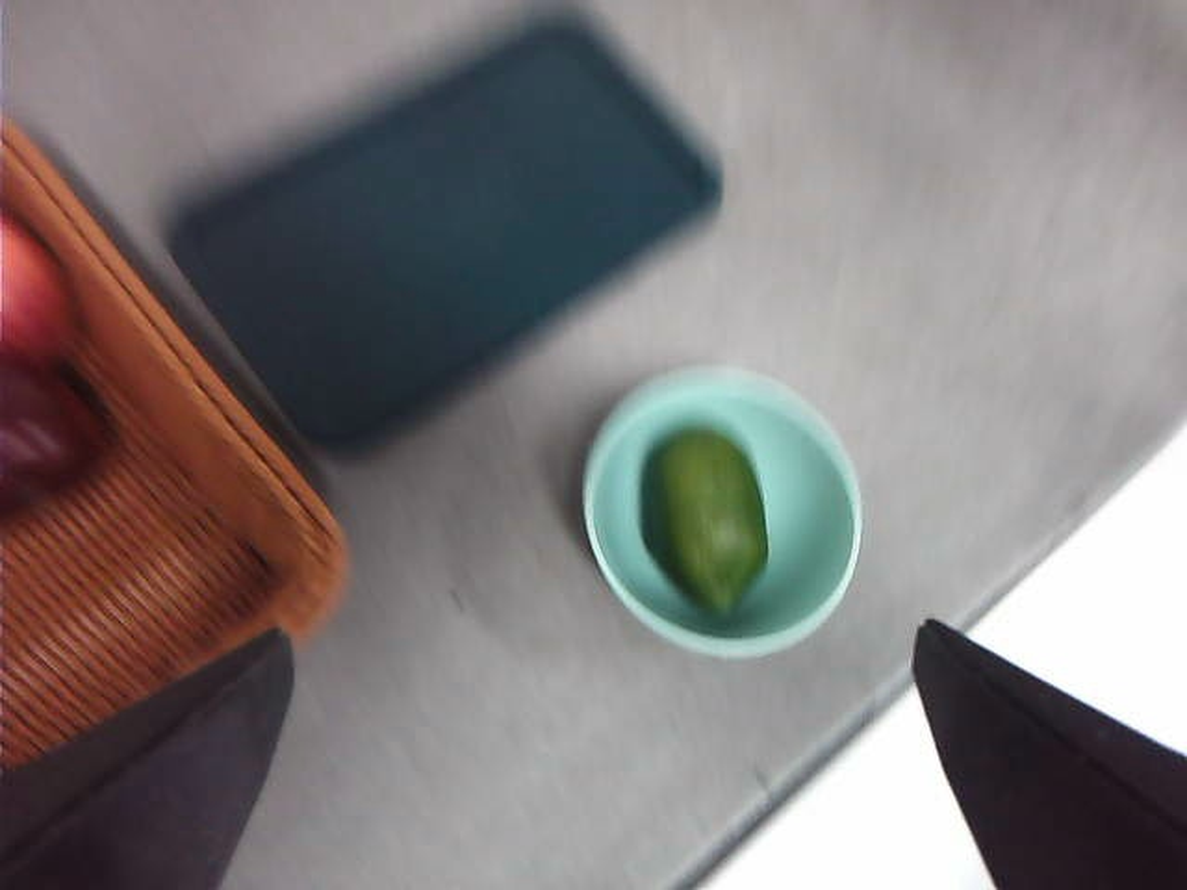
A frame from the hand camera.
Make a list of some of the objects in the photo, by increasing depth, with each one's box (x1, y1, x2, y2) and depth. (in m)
red apple: [0, 358, 106, 515], 0.342 m
red apple: [0, 211, 76, 365], 0.363 m
green vegetable: [642, 428, 768, 614], 0.376 m
orange woven basket: [0, 122, 345, 768], 0.385 m
mint green bowl: [584, 367, 862, 658], 0.393 m
dark rectangular tray: [172, 15, 718, 443], 0.442 m

